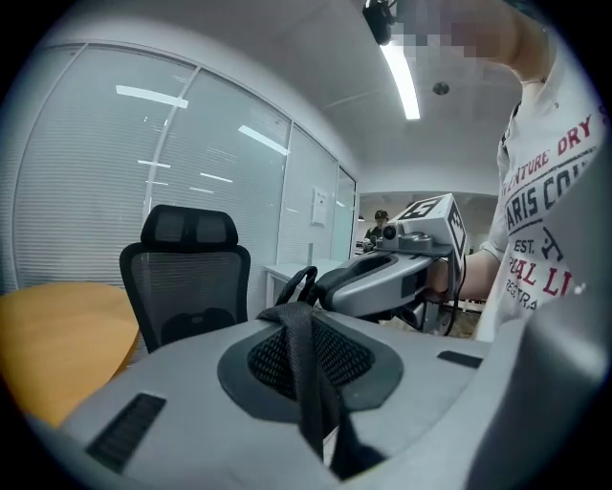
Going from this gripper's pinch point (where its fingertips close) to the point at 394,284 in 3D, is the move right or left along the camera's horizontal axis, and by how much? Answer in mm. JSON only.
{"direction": "right", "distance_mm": 65}

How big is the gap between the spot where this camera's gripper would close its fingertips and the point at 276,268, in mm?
1172

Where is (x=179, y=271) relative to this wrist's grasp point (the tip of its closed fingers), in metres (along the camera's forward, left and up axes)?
(0.317, 0.478, -0.051)

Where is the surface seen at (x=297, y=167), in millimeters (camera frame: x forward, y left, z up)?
(1443, 93, 806)

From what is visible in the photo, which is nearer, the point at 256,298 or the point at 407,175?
the point at 256,298

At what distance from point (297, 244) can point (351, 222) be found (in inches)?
62.62

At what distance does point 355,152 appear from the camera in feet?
8.279

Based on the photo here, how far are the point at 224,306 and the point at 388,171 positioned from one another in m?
3.137

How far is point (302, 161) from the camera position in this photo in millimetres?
1494

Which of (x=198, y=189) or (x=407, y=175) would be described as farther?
(x=407, y=175)

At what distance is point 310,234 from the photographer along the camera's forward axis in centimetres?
173.3

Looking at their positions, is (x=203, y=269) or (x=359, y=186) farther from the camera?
(x=359, y=186)

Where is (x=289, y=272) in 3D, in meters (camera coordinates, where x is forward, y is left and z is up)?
(1.170, 0.143, -0.241)

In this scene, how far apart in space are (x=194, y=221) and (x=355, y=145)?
10.104ft

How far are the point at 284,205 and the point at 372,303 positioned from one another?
4.427 ft

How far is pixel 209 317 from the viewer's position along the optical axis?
0.492 metres

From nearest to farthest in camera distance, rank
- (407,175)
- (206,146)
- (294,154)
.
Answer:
(206,146) < (294,154) < (407,175)

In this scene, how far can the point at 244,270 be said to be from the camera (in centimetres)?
62.3

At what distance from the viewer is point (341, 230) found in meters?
2.426

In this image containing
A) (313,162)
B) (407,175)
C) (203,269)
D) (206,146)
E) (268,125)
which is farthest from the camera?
(407,175)

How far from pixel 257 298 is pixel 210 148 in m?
1.256

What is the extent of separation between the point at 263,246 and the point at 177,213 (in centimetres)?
83.8

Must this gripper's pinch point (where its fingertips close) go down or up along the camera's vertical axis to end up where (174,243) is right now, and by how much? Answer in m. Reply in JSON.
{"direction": "up", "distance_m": 0.052}

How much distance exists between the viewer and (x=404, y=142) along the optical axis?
212.5 centimetres

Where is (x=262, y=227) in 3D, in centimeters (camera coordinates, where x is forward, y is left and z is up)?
(120.9, 37.9, 13.6)

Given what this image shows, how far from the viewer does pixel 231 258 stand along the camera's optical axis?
0.597 m

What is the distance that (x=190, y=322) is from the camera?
42.5cm
